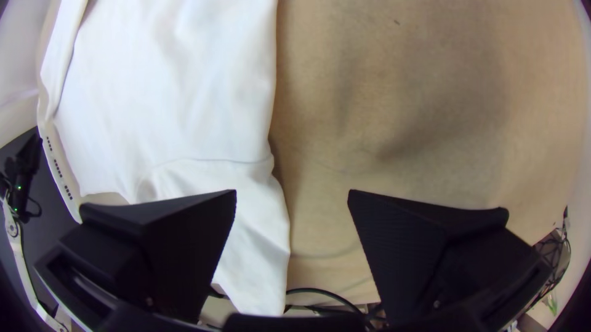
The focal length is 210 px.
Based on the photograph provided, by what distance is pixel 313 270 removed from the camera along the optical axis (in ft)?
0.60

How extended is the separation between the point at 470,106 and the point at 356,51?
0.270ft

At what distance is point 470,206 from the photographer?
12.3 cm

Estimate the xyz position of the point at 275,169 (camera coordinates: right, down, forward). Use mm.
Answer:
(-14, 20, 145)

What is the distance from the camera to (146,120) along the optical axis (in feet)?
0.51

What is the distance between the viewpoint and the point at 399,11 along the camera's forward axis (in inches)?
3.56

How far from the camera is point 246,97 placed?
0.423ft

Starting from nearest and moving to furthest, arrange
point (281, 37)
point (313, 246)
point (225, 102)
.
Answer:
point (281, 37) → point (225, 102) → point (313, 246)

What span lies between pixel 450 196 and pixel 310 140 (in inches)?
4.54

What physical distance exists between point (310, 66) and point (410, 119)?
0.219 feet

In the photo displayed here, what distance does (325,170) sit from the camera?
13.7cm

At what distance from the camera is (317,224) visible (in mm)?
156

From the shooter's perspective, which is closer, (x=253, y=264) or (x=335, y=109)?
(x=335, y=109)

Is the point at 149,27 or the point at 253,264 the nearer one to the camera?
the point at 149,27

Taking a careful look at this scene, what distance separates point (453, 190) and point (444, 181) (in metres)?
0.01

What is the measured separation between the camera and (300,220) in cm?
15.8

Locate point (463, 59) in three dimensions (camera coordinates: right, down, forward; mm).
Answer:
(100, -49, 90)

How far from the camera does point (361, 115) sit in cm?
11.9

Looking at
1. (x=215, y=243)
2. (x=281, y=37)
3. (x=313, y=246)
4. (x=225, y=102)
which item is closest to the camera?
(x=215, y=243)

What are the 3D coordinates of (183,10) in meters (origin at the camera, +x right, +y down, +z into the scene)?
(-0.080, -0.093, 0.113)

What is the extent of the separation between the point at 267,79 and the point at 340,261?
16.6cm

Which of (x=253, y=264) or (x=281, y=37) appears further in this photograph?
(x=253, y=264)

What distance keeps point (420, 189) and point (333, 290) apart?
0.516ft
